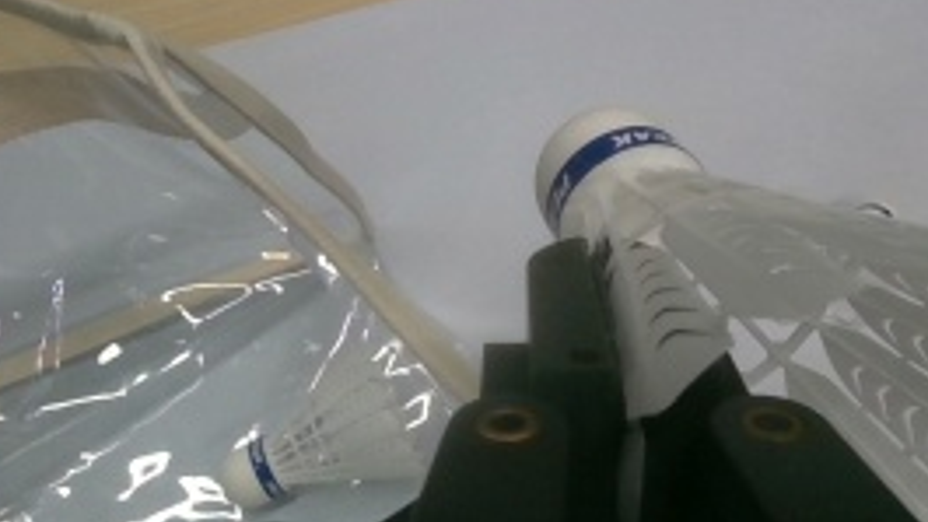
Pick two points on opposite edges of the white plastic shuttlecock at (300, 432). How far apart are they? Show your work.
Real size ≈ 6.9 cm
Edges: (239, 445), (407, 412)
Size in pixels = √((407 − 239)² + (445 − 412)²) = 171 px
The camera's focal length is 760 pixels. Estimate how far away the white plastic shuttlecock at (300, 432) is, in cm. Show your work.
Distance = focal length × real size ÷ size in pixels = 760 × 6.9 ÷ 171 = 30.7 cm
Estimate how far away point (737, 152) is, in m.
0.470
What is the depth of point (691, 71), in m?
0.485
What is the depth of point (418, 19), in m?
0.444
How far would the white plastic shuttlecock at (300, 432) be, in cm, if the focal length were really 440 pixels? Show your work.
Distance = focal length × real size ÷ size in pixels = 440 × 6.9 ÷ 171 = 17.8 cm
